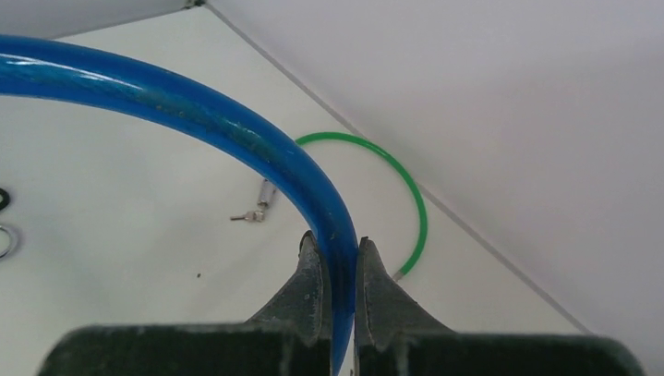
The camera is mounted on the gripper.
Looking at this photo, what's the depth of the point at (107, 273)? I need it in cm. Digits only.

48.3

Depth to the point at (578, 155), please. I need it in cm. Digits only.

56.9

farther from camera: the point at (342, 81) than the point at (223, 221)?

yes

For this image, determine the depth of the point at (183, 1). I need it in cm. Digits only.

88.9

